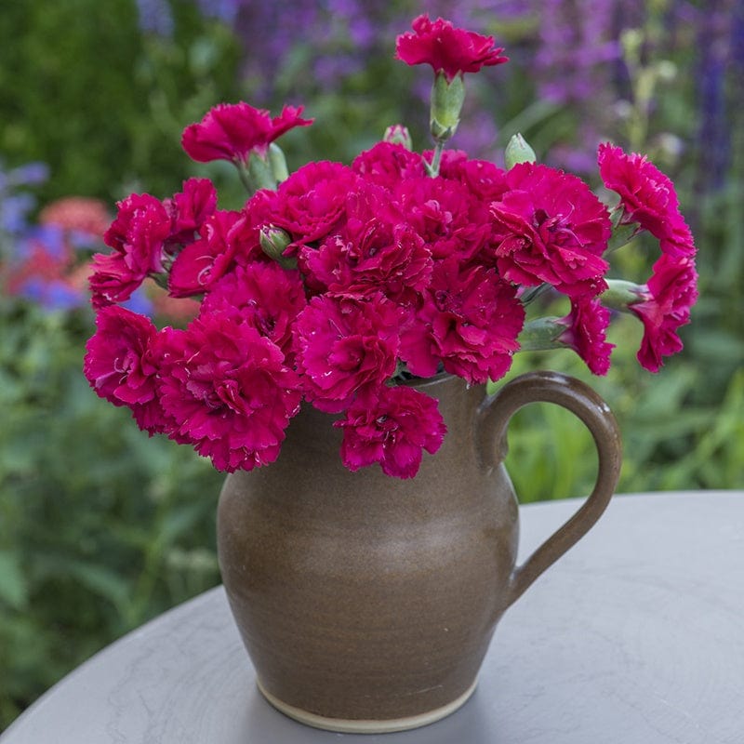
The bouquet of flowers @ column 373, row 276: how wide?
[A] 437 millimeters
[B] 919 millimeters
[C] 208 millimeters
[C]
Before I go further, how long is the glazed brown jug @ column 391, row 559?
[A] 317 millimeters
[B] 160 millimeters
[B]
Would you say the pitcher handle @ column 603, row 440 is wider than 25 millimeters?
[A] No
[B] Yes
[B]
